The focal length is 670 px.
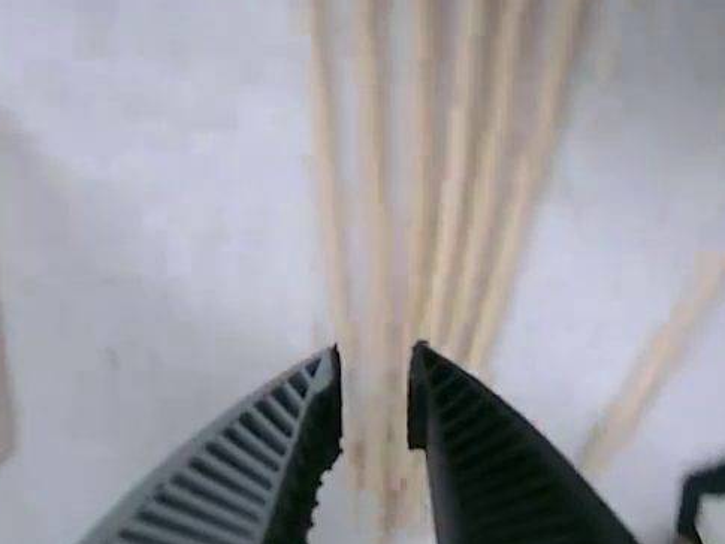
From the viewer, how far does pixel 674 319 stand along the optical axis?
6.65 inches

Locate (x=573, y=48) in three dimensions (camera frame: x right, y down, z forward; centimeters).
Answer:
(4.9, -5.2, 15.3)

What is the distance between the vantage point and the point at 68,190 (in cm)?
19.3

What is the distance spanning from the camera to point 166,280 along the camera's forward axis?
0.197m

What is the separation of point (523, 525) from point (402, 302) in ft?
0.328

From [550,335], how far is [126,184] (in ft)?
0.403

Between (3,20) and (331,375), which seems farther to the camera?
(3,20)

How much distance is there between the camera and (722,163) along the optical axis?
155 millimetres

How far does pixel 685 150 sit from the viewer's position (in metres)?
0.156

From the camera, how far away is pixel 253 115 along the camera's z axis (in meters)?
0.174

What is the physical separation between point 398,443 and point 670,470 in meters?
0.074

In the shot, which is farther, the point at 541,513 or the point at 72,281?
the point at 72,281

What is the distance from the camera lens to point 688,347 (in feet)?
0.559

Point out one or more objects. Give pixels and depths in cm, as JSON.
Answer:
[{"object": "loose chopsticks", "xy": [428, 192], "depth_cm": 17.2}]

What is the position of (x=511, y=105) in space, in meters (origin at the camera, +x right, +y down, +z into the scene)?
(0.036, -0.040, 0.160)

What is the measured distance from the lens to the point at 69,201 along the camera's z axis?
7.64 inches

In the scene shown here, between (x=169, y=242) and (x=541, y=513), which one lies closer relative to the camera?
(x=541, y=513)

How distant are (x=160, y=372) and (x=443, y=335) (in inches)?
3.46
